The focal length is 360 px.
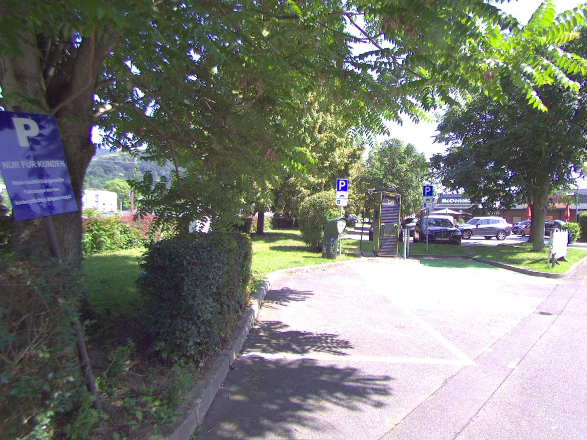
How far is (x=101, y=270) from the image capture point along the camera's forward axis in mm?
7594

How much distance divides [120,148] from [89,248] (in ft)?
21.6

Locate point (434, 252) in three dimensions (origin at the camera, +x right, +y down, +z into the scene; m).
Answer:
(5.63, 1.25, 14.26)

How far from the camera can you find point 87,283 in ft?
20.9

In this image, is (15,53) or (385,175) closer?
(15,53)

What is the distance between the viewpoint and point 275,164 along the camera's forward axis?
4796mm

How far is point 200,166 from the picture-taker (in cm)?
661

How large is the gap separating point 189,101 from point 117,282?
203 inches

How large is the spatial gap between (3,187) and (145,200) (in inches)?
172

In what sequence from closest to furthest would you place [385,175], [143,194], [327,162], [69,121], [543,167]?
[69,121]
[143,194]
[543,167]
[327,162]
[385,175]

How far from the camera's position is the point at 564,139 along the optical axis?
1222 cm

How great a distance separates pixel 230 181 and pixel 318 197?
667 centimetres

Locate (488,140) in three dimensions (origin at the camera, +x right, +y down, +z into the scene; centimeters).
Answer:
(717, -280, 1315)

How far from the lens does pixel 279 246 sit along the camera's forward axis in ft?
44.3

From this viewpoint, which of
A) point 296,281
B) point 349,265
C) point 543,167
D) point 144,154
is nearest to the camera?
point 144,154

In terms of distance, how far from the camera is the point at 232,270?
3983mm

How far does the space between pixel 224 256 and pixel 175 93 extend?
1797 millimetres

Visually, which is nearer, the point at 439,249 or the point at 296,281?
the point at 296,281

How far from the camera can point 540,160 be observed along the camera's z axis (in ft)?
44.6

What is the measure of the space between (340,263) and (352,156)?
276 inches

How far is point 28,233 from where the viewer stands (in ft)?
10.00

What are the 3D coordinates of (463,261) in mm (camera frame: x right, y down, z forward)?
(6078, 1421, 12801)

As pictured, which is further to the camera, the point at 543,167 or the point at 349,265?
the point at 543,167
